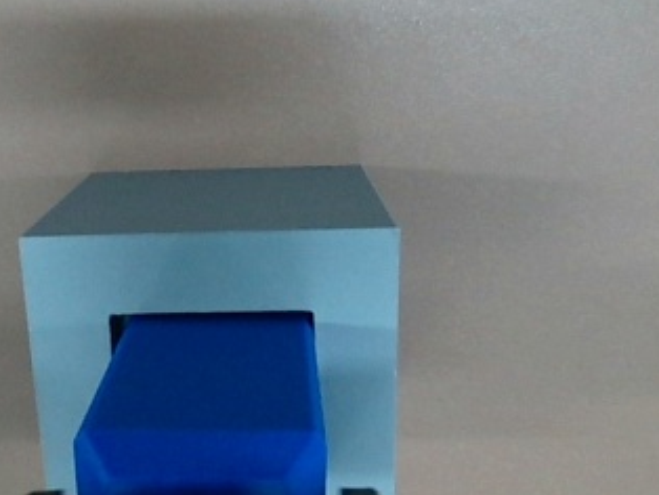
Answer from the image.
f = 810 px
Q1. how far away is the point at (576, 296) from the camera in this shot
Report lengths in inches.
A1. 11.3 in.

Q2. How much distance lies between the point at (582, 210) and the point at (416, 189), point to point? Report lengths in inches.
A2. 2.2 in.

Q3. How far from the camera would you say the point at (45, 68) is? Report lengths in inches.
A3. 9.9 in.

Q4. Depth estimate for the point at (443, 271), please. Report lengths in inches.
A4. 11.0 in.

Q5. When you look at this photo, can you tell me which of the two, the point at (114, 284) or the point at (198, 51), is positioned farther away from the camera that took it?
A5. The point at (198, 51).

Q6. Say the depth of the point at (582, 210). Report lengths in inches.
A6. 11.0 in.

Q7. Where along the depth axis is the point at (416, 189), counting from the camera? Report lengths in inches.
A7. 10.7 in.

